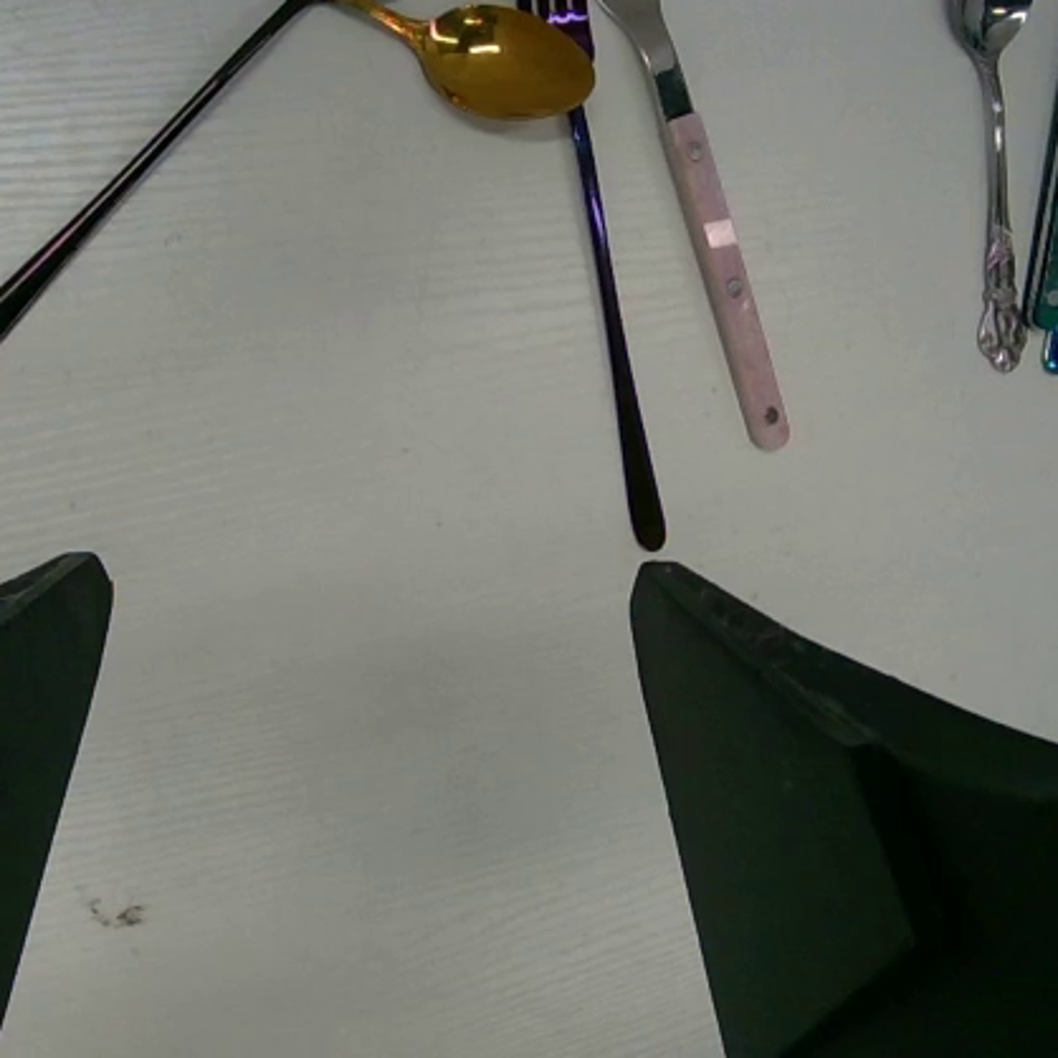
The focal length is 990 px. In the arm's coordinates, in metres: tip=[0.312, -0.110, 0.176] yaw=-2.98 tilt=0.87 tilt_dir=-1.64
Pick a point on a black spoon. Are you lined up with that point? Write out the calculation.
Black spoon: pixel (211, 87)
Going straight down, the gripper lands at: (255, 498)
Gap right in the image: about -0.013 m
Gap up in the image: about 0.121 m
Image right, in the arm's axes = (cos(yaw), sin(yaw)) = (cos(-2.98), sin(-2.98)) = (-0.987, -0.161)
Image up, in the arm's axes = (-sin(yaw), cos(yaw)) = (0.161, -0.987)
Move = gap right * image right + gap up * image up = -0.013 * (-0.987, -0.161) + 0.121 * (0.161, -0.987) = (0.032, -0.117) m
Goal = tip + move = (0.312, -0.110) + (0.032, -0.117) = (0.344, -0.227) m
Distance to move = sqrt(0.032^2 + (-0.117)^2) = 0.121 m
Lined up (within 0.02 m)? 0.121 >= 0.02, so no
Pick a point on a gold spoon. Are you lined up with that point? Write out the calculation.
Gold spoon: pixel (492, 59)
Going straight down, the gripper lands at: (255, 498)
Gap right in the image: about 0.068 m
Gap up in the image: about 0.131 m
Image right, in the arm's axes = (cos(yaw), sin(yaw)) = (cos(-2.98), sin(-2.98)) = (-0.987, -0.161)
Image up, in the arm's axes = (-sin(yaw), cos(yaw)) = (0.161, -0.987)
Move = gap right * image right + gap up * image up = 0.068 * (-0.987, -0.161) + 0.131 * (0.161, -0.987) = (-0.046, -0.140) m
Goal = tip + move = (0.312, -0.110) + (-0.046, -0.140) = (0.266, -0.250) m
Distance to move = sqrt((-0.046)^2 + (-0.140)^2) = 0.147 m
Lined up (within 0.02 m)? 0.147 >= 0.02, so no
